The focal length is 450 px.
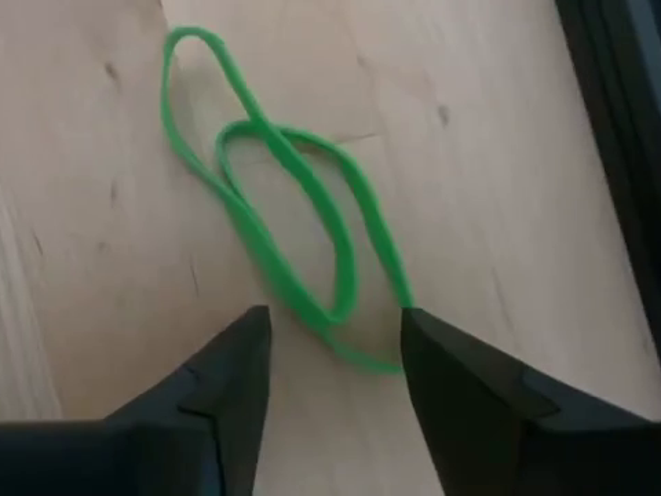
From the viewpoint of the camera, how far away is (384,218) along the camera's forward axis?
0.381 ft

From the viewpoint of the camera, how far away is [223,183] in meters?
0.107

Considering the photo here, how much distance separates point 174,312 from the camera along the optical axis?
4.03 inches

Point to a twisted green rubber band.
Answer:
(284, 219)

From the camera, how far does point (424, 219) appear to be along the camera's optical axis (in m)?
0.119

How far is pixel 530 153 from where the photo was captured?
12.8 cm

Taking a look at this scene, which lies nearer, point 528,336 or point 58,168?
point 58,168

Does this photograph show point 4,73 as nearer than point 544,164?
Yes

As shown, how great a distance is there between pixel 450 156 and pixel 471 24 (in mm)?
38

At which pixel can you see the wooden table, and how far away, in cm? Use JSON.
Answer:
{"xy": [14, 207], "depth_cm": 9.5}

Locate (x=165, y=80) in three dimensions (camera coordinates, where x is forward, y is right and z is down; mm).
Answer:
(104, -39, -40)

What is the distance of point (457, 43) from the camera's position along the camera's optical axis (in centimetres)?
12.5

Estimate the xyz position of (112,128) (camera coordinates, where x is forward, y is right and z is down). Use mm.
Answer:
(101, -51, -28)

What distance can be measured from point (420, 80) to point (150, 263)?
84 mm

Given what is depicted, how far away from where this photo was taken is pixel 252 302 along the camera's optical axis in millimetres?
107

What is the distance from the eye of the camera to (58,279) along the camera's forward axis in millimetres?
96

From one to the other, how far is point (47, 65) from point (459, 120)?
10.3cm

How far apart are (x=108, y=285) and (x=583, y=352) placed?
12.5cm
